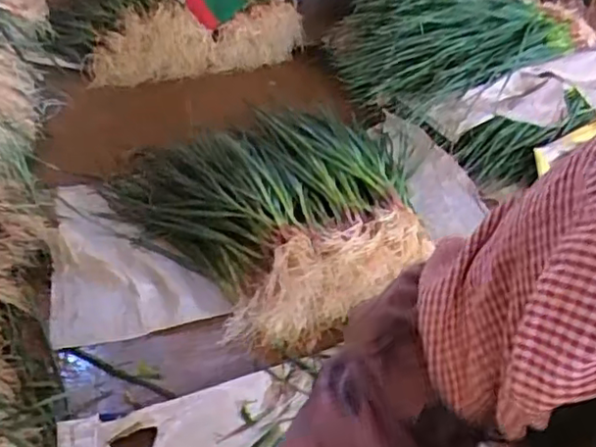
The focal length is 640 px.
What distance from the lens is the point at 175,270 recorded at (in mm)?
1160

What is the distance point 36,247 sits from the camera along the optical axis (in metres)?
1.124

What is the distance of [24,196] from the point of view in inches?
45.02

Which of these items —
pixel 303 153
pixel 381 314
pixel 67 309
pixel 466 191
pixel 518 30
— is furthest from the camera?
pixel 518 30

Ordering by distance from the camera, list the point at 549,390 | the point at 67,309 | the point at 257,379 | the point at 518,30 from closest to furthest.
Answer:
1. the point at 549,390
2. the point at 257,379
3. the point at 67,309
4. the point at 518,30

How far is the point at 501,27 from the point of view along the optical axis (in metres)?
1.845

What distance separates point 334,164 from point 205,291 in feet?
1.229

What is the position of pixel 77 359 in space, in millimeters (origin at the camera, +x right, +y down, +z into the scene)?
(-333, 206, 975)

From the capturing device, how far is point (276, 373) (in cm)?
95.6

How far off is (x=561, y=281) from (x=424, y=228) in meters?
0.923

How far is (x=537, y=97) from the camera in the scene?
5.762 feet

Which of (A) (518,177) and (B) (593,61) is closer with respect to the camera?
(A) (518,177)

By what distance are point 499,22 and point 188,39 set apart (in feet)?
3.081

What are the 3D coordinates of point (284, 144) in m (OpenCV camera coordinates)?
(-0.027, -0.163, 1.328)

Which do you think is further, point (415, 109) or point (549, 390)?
point (415, 109)

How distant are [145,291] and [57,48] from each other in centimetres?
97.9

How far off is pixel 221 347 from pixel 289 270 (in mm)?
166

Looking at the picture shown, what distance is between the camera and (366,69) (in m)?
1.797

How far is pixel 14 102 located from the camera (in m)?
1.337

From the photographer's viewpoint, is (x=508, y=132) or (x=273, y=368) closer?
(x=273, y=368)

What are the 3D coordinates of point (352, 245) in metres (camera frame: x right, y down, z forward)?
(0.091, 0.037, 1.059)

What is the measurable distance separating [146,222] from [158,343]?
0.300m

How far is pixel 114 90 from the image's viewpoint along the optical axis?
1.882 m
